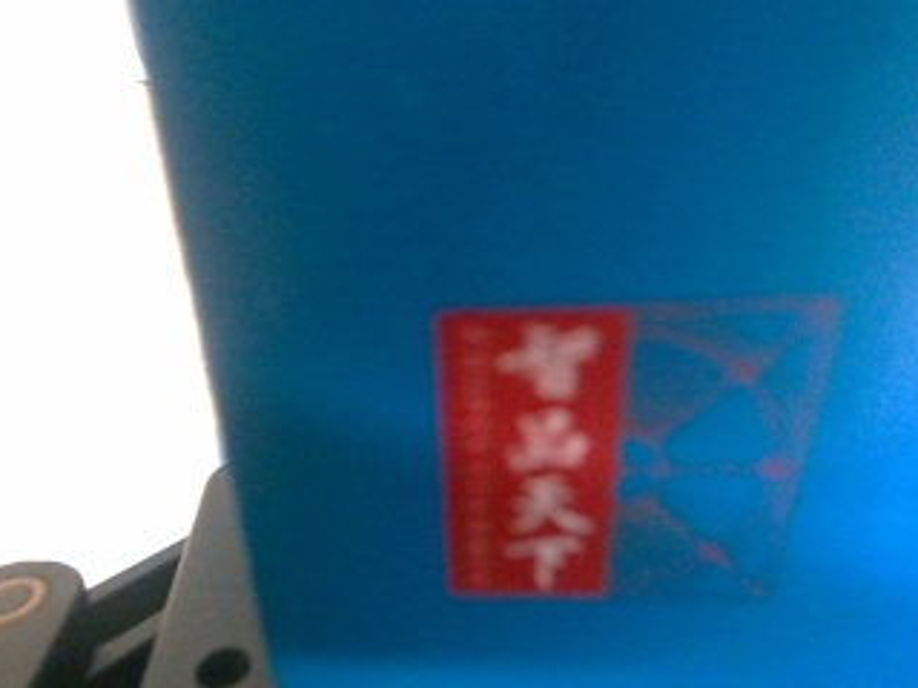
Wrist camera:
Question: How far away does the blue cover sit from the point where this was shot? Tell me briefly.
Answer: Roughly 4.2 centimetres.

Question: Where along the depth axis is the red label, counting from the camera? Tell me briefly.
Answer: 4.8 centimetres, roughly.

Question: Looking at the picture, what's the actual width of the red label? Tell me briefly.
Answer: 1.4 centimetres, roughly.

